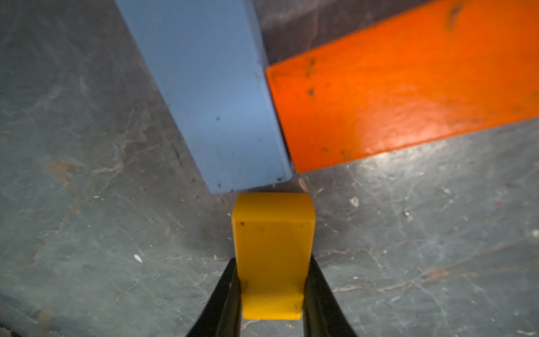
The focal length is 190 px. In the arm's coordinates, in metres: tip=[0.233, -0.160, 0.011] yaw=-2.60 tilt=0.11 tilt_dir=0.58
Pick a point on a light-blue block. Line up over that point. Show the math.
Light-blue block: at (197, 39)
Going straight down, the gripper lands at: (271, 269)
Error right in the image: about -0.017 m
Error up in the image: about 0.093 m
Image right, in the arm's axes = (cos(yaw), sin(yaw)) = (cos(-2.60), sin(-2.60)) = (-0.857, -0.516)
Image up, in the arm's axes = (-sin(yaw), cos(yaw)) = (0.516, -0.857)
Move = error right * image right + error up * image up = -0.017 * (-0.857, -0.516) + 0.093 * (0.516, -0.857) = (0.063, -0.071) m
Target = tip + move = (0.233, -0.160) + (0.063, -0.071) = (0.296, -0.231) m
Distance to move = sqrt(0.063^2 + (-0.071)^2) = 0.095 m
Lined up before moving (within 0.02 m)? 0.095 >= 0.02, so no
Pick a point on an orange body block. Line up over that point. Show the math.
Orange body block: at (435, 75)
Going straight down, the gripper lands at: (271, 269)
Error right in the image: about 0.038 m
Error up in the image: about 0.086 m
Image right, in the arm's axes = (cos(yaw), sin(yaw)) = (cos(-2.60), sin(-2.60)) = (-0.857, -0.516)
Image up, in the arm's axes = (-sin(yaw), cos(yaw)) = (0.516, -0.857)
Move = error right * image right + error up * image up = 0.038 * (-0.857, -0.516) + 0.086 * (0.516, -0.857) = (0.012, -0.093) m
Target = tip + move = (0.233, -0.160) + (0.012, -0.093) = (0.245, -0.253) m
Distance to move = sqrt(0.012^2 + (-0.093)^2) = 0.094 m
Lined up before moving (within 0.02 m)? 0.094 >= 0.02, so no
